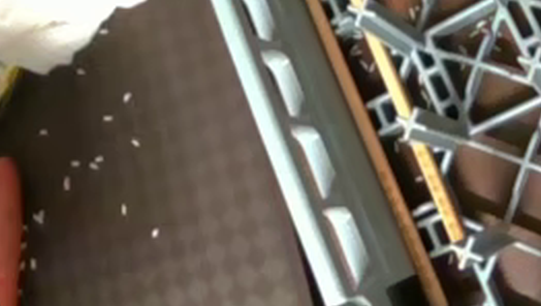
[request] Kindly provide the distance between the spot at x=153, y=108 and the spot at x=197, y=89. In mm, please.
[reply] Measured in 3D, the distance from the spot at x=153, y=108 to the spot at x=197, y=89 is 34 mm.
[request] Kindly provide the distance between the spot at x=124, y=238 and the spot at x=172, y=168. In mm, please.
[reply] Measured in 3D, the distance from the spot at x=124, y=238 to the spot at x=172, y=168 is 57 mm.
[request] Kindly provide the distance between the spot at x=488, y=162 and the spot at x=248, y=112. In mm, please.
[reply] Measured in 3D, the distance from the spot at x=488, y=162 to the spot at x=248, y=112 is 144 mm.
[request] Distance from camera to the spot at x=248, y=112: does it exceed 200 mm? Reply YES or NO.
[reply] YES.
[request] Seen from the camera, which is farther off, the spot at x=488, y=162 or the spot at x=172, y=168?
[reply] Of the spot at x=488, y=162 and the spot at x=172, y=168, the more distant from the viewpoint is the spot at x=172, y=168.
